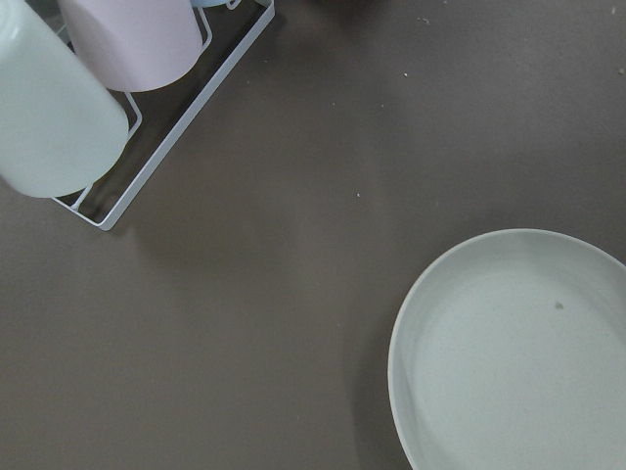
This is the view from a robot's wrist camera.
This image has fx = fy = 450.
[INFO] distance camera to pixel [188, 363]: 0.312 m
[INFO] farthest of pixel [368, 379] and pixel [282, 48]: pixel [282, 48]
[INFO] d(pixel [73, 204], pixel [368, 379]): 0.243 m
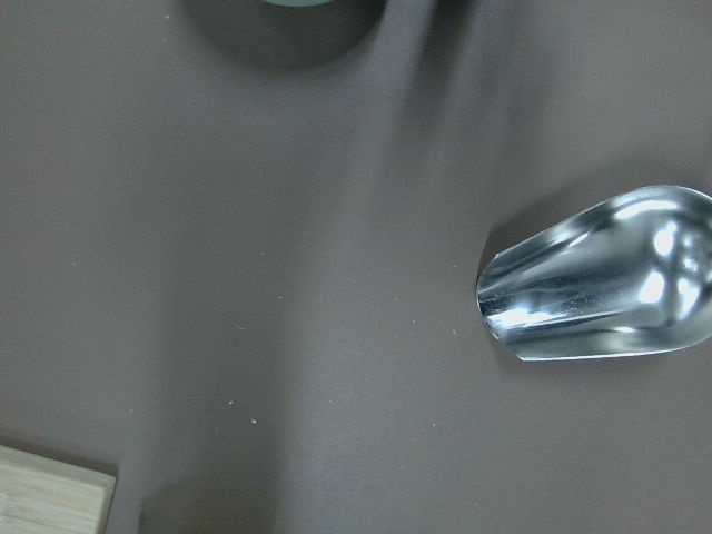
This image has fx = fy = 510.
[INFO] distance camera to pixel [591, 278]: 0.313 m
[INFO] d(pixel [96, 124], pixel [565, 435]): 0.364 m
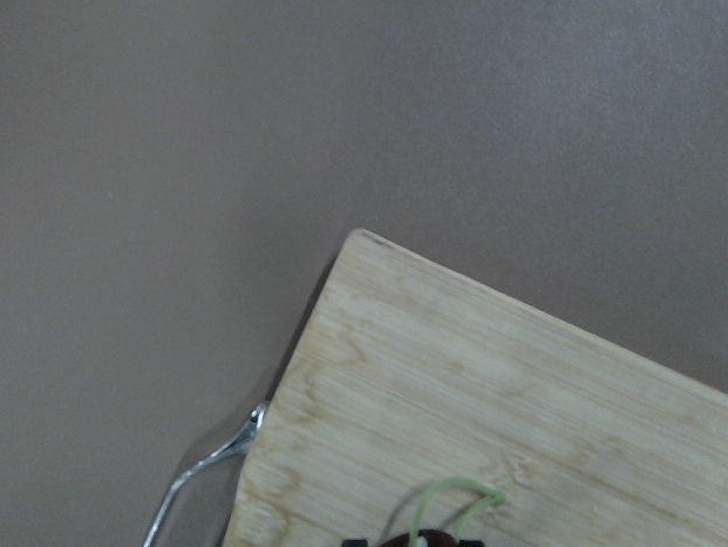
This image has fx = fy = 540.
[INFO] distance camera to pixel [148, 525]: 0.177 m
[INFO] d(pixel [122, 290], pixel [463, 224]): 0.113 m
